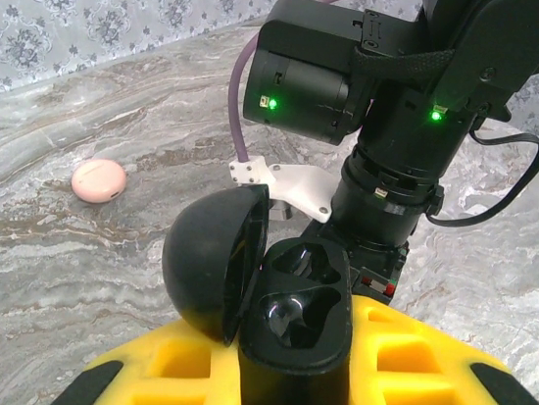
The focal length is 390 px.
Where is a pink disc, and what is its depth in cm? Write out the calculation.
Location: (99, 180)
Edges: (72, 181), (125, 181)
Size in the image = 125 - 72 = 53 px
Actual size ≈ 4.9 cm
Distance = focal length · actual size / size in the image = 390 · 4.9 / 53 = 36.1 cm
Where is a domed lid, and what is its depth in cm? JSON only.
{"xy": [211, 266], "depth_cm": 6.2}
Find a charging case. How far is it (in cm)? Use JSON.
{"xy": [299, 315], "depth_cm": 7.4}
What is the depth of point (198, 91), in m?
0.54
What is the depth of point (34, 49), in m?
0.49
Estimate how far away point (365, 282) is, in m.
0.24
